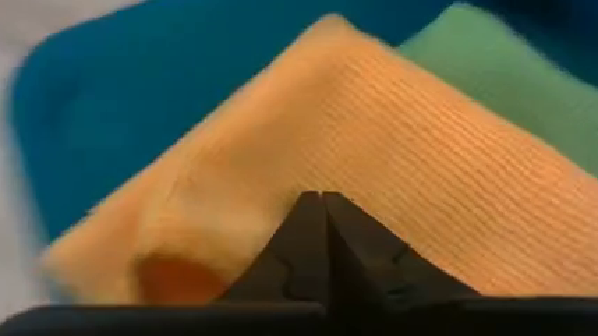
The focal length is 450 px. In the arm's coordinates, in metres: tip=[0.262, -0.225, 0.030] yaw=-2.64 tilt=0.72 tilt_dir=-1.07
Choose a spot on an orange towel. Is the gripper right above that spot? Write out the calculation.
Orange towel: at (387, 156)
Going straight down, the gripper lands at: (305, 233)
Gap right in the picture: about 0.014 m
Gap up in the picture: about 0.009 m
Picture right, in the arm's axes = (cos(yaw), sin(yaw)) = (cos(-2.64), sin(-2.64)) = (-0.877, -0.481)
Picture up, in the arm's axes = (-sin(yaw), cos(yaw)) = (0.481, -0.877)
Move = gap right * picture right + gap up * picture up = 0.014 * (-0.877, -0.481) + 0.009 * (0.481, -0.877) = (-0.008, -0.015) m
New position = tip + move = (0.262, -0.225) + (-0.008, -0.015) = (0.254, -0.240) m
Length of the move = sqrt((-0.008)^2 + (-0.015)^2) = 0.017 m
Lined up (within 0.02 m)? 0.017 < 0.02, so yes
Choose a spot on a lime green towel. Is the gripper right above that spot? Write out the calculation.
Lime green towel: at (553, 116)
Going straight down, the gripper lands at: (305, 233)
Gap right in the picture: about 0.062 m
Gap up in the picture: about 0.024 m
Picture right, in the arm's axes = (cos(yaw), sin(yaw)) = (cos(-2.64), sin(-2.64)) = (-0.877, -0.481)
Picture up, in the arm's axes = (-sin(yaw), cos(yaw)) = (0.481, -0.877)
Move = gap right * picture right + gap up * picture up = 0.062 * (-0.877, -0.481) + 0.024 * (0.481, -0.877) = (-0.043, -0.051) m
New position = tip + move = (0.262, -0.225) + (-0.043, -0.051) = (0.219, -0.276) m
Length of the move = sqrt((-0.043)^2 + (-0.051)^2) = 0.067 m
Lined up (within 0.02 m)? 0.067 >= 0.02, so no
